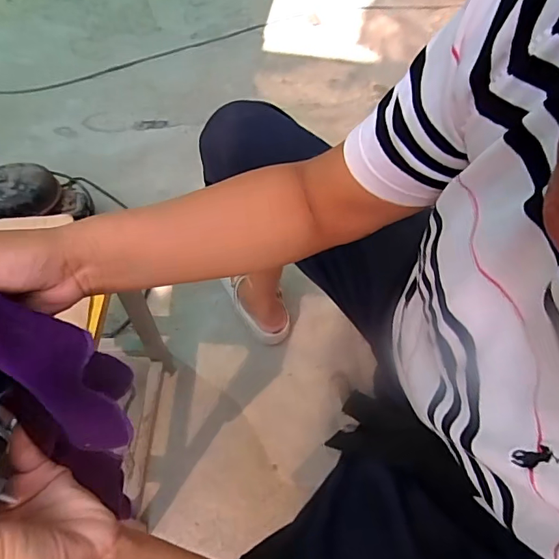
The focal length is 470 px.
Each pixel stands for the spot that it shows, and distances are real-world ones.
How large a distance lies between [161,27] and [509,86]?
1620 millimetres

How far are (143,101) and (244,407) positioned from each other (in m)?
0.952

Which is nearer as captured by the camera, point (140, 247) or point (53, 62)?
point (140, 247)

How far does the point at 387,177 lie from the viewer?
33.2 centimetres

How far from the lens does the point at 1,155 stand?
4.080 ft

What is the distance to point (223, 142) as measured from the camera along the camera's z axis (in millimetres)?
621

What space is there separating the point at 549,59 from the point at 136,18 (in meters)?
1.657

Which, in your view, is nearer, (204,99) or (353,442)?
(353,442)

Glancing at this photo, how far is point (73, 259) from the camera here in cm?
31.9

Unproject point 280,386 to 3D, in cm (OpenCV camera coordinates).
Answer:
(-0.1, 20.8, 93.4)

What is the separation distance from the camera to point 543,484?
0.236m

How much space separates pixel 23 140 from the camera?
4.175 feet

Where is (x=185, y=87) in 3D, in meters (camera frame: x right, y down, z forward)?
(-0.283, -0.574, 1.352)

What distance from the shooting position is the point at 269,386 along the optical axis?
0.931 meters

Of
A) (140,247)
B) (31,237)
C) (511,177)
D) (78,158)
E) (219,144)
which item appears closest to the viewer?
(511,177)

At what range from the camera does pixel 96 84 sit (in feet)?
4.520

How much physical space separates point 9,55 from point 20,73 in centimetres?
10.3

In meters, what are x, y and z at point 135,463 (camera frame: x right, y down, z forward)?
(-0.239, 0.300, 0.775)

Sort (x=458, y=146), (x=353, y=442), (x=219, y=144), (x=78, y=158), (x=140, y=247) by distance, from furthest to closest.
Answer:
(x=78, y=158)
(x=219, y=144)
(x=353, y=442)
(x=140, y=247)
(x=458, y=146)

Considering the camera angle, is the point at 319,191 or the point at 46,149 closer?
the point at 319,191

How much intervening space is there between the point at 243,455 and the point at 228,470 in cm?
3.5

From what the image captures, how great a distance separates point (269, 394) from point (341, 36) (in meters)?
1.152

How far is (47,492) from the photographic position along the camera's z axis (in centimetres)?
30.2
